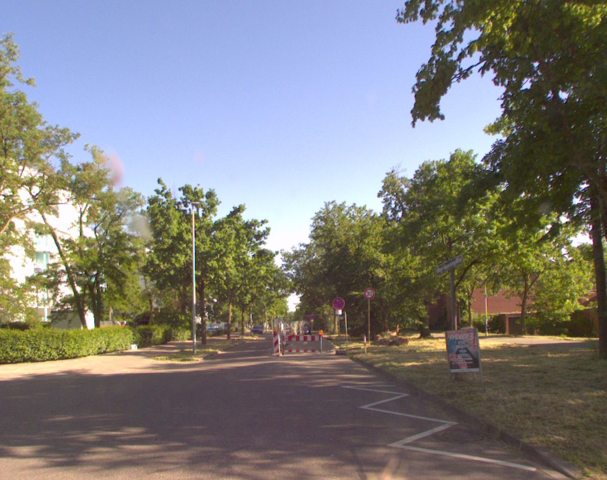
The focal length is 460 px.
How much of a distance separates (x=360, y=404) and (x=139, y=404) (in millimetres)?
4557

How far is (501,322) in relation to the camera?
47285 mm

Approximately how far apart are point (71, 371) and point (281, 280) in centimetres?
4031

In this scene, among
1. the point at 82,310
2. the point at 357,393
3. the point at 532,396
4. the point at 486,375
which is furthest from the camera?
the point at 82,310

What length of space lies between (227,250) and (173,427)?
78.3 feet

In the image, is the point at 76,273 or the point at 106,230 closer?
the point at 76,273

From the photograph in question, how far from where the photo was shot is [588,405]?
22.6 feet

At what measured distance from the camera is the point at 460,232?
23.0 metres

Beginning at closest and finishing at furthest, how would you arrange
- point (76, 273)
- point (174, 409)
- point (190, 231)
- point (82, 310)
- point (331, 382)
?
point (174, 409), point (331, 382), point (190, 231), point (76, 273), point (82, 310)

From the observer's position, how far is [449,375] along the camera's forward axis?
1121 centimetres

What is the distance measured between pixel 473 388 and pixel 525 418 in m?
2.56

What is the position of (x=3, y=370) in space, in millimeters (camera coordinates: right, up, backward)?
(-12761, -5348, -18010)

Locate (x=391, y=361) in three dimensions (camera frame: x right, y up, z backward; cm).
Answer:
(290, -402, -1523)

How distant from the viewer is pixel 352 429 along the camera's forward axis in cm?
639

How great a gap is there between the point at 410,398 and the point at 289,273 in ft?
178

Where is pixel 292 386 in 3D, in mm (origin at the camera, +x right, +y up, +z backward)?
(-292, -3596, -11135)

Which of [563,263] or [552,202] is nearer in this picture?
[552,202]

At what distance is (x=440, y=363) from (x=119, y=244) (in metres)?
28.4

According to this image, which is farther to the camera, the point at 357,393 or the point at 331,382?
the point at 331,382

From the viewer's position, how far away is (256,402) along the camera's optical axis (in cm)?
893

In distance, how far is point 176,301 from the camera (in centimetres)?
4876

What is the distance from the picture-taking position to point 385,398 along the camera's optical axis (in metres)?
9.09

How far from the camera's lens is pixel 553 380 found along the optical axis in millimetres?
9332
